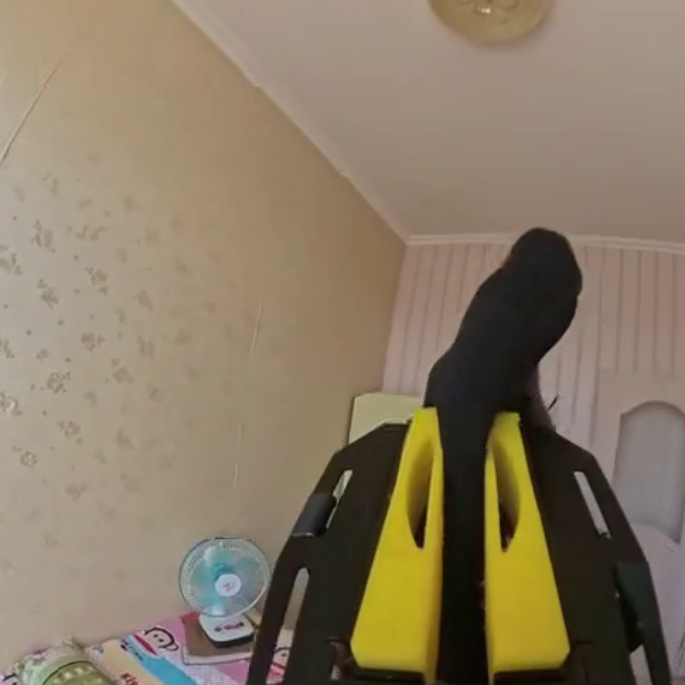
depth at point (132, 381) ... 2.10 m
point (657, 295) observed depth ... 2.42 m
point-to-point distance point (657, 295)–point (190, 333) ... 3.31 m
depth of point (228, 528) ... 2.44 m
relative depth point (324, 384) wrt point (234, 353) ... 0.64 m
point (296, 483) depth (from camera) ... 2.96 m
range point (228, 528) to point (132, 381) ... 1.11 m
